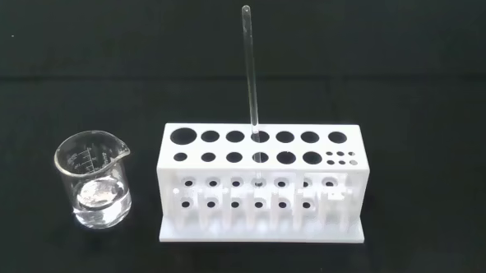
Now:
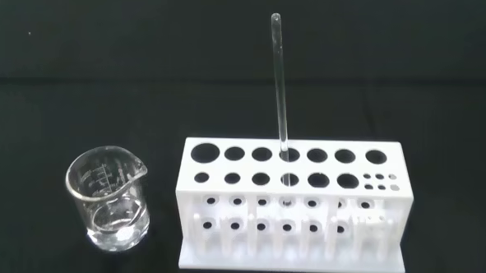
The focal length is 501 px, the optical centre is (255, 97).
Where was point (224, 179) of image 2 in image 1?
[200, 158]
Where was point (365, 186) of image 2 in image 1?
[327, 161]
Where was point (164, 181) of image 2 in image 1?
[144, 167]
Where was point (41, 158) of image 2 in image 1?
[27, 148]
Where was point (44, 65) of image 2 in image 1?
[28, 65]
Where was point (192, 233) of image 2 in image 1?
[171, 211]
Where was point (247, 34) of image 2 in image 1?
[221, 37]
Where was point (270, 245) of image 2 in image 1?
[243, 217]
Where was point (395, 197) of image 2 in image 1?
[353, 170]
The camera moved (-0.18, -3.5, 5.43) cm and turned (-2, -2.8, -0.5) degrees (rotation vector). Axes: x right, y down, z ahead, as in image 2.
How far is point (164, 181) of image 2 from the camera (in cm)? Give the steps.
In image 1: (144, 167)
Lens distortion: small
Without the rotation = (144, 167) rotated by (2, 2.8, 0.5) degrees = (169, 148)
Shift in y = 148 - 181 = -33 px
Pixels from centre = 148 - 97 = 51 px
Depth = (focal length × move down - pixels from centre × move ahead) / shift = (501 × (-3.5) - 51 × 5.43) / (-33) = (-1753.5 - 276.93) / (-33) = -2030.43 / (-33) = 61.5 cm
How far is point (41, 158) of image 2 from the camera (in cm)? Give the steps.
In image 1: (27, 148)
Lens distortion: small
Without the rotation = (27, 148) rotated by (2, 2.8, 0.5) degrees = (56, 128)
Shift in y = 128 - 158 = -30 px
Pixels from centre = 128 - 97 = 31 px
Depth = (focal length × move down - pixels from centre × move ahead) / shift = (501 × (-3.5) - 31 × 5.43) / (-30) = (-1753.5 - 168.33) / (-30) = -1921.83 / (-30) = 64.1 cm
